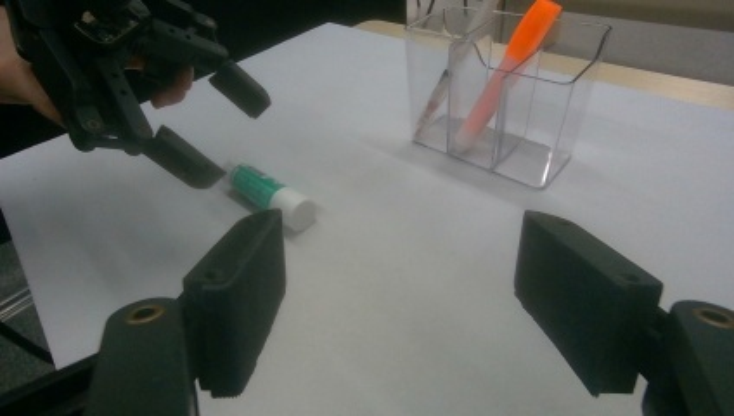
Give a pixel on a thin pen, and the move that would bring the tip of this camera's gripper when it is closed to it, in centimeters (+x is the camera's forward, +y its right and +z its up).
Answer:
(438, 92), offset (18.1, 4.8, 9.6)

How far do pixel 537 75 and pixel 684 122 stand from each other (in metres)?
0.155

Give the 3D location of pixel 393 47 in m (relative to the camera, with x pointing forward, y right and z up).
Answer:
(0.519, 0.038, 0.221)

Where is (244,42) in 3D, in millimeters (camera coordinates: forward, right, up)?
(895, -290, 395)

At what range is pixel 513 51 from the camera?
0.871 feet

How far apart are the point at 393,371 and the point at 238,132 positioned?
0.301 m

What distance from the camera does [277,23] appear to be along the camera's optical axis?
0.956m

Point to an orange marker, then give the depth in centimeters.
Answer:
[501,73], 24.7 centimeters

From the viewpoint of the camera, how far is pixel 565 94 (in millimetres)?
228

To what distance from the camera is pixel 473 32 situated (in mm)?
282

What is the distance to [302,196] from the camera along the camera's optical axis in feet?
0.896

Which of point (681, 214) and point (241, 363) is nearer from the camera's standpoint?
point (241, 363)

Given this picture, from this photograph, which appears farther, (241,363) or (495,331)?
(495,331)

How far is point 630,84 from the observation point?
0.421 m

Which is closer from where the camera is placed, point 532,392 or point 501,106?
point 532,392

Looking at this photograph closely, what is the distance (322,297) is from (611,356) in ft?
0.603

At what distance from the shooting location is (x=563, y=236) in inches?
3.31

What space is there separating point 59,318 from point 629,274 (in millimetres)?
314

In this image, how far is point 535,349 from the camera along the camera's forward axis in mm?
197

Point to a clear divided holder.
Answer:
(561,104)
